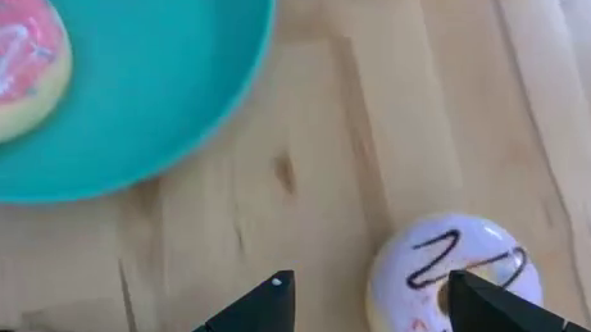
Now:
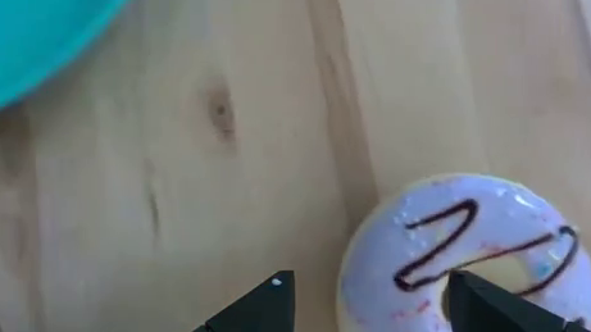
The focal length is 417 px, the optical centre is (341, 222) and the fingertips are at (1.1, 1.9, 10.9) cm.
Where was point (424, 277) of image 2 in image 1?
[426, 280]
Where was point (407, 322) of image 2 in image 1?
[415, 309]
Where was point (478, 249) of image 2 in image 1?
[461, 261]
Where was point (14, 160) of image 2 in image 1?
[148, 209]
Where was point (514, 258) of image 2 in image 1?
[485, 268]
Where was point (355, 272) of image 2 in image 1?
[379, 277]
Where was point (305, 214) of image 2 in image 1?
[343, 240]
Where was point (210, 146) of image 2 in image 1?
[281, 196]
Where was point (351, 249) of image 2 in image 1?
[376, 262]
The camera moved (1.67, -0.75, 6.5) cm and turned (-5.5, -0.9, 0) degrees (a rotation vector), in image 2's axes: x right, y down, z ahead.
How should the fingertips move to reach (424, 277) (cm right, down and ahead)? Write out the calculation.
Same point in image 1: (426, 280)
Lens distortion: small
With the camera's turn undone = (426, 280) rotated by (5.5, 0.9, 0) degrees = (432, 240)
Shift in y = 240 - 277 = -37 px
Pixels from centre = 240 - 222 = 18 px
Depth = (focal length × move down - pixels from centre × move ahead) / shift = (417 × (-0.75) - 18 × 6.5) / (-37) = (-312.75 - 117) / (-37) = -429.75 / (-37) = 11.6 cm
Right of the camera = (x - centre x) × depth / focal length = (424 - 341) × 11.6 / 417 = 2.3 cm
Down from the camera = (y - centre y) × depth / focal length = (277 - 222) × 11.6 / 417 = 1.5 cm
From the fingertips = (right, down, depth) - fingertips = (2.3, 1.5, 11.6) - (1.1, 1.9, 10.9) = (1.2, -0.4, 0.7) cm
Would the fingertips close on that exact spot? maybe
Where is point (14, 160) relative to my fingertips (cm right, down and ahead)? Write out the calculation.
Same point in image 1: (148, 209)
Lens distortion: small
With the camera's turn undone = (148, 209) rotated by (5.5, 0.9, 0) degrees = (154, 169)
Shift in x = 154 - 14 = 140 px
Pixels from centre = 154 - 341 = -187 px
Depth = (focal length × move right - pixels from centre × move ahead) / shift = (417 × 1.67 - (-187) × 6.5) / 140 = (696.39 - (-1215.5)) / 140 = 1911.89 / 140 = 13.7 cm
Right of the camera ≈ -10.9 cm
Down from the camera ≈ -2.0 cm
From the fingertips = (right, down, depth) - fingertips = (-10.9, -2.0, 13.7) - (1.1, 1.9, 10.9) = (-12.0, -3.9, 2.8) cm
Would the fingertips close on that exact spot? no
